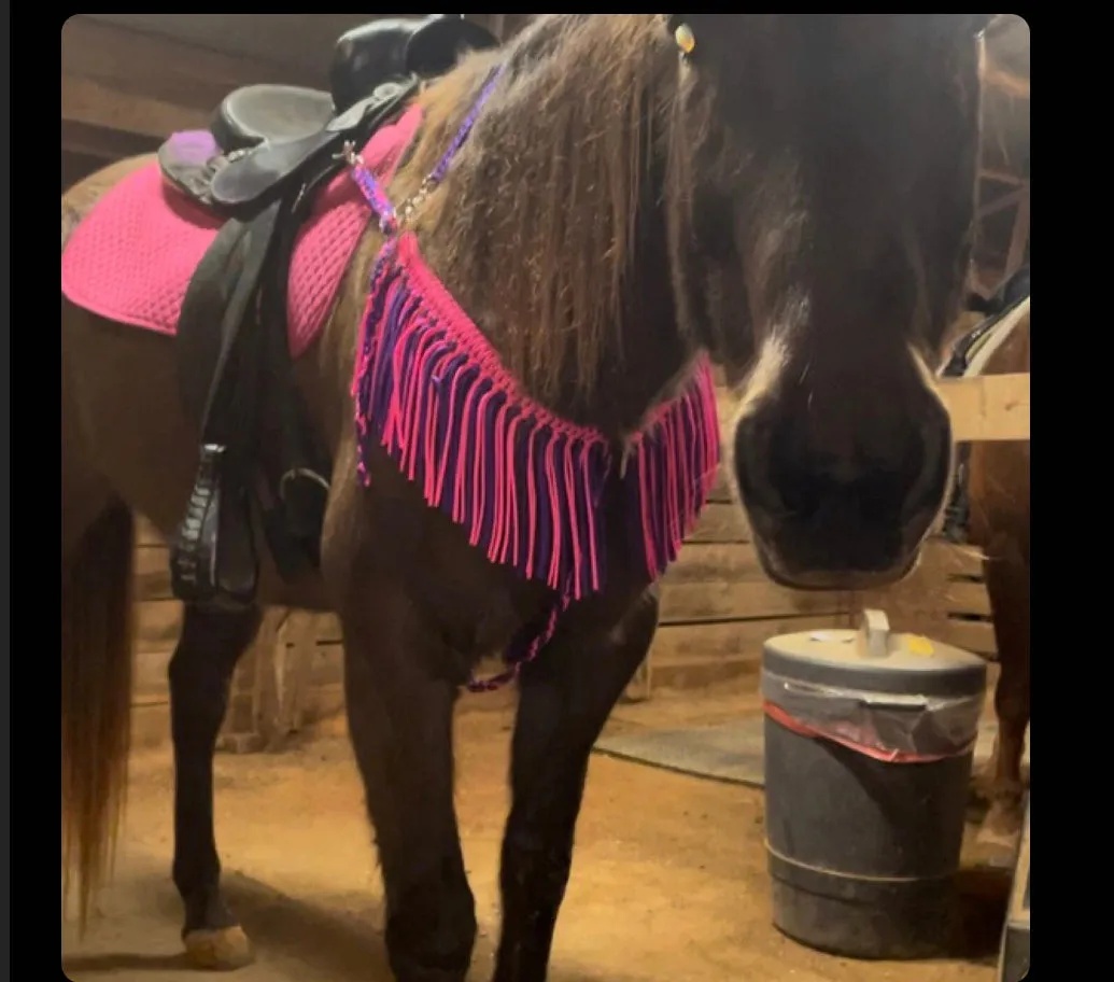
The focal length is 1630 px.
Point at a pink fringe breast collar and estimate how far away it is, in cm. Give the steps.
Position in the image: (512, 435)
Edges: (352, 171), (656, 577)
Size in pixels = sqrt((656 - 352)^2 + (577 - 171)^2) = 507 px
Actual size: about 85.8 cm
Depth = focal length * actual size / size in pixels = 1630 * 85.8 / 507 = 275.8 cm
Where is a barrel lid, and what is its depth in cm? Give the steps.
Position in the image: (876, 660)
Edges: (764, 648), (985, 671)
Size in pixels = sqrt((985 - 764)^2 + (671 - 648)^2) = 222 px
Actual size: about 46.4 cm
Depth = focal length * actual size / size in pixels = 1630 * 46.4 / 222 = 340.7 cm
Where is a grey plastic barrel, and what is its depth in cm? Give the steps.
Position in the image: (865, 785)
Edges: (865, 955), (869, 611)
Size in pixels = sqrt((869 - 865)^2 + (955 - 611)^2) = 344 px
Actual size: about 74.0 cm
Depth = focal length * actual size / size in pixels = 1630 * 74.0 / 344 = 350.6 cm
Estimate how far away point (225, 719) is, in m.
3.419
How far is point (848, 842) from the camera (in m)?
3.543
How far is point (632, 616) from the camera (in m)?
2.999
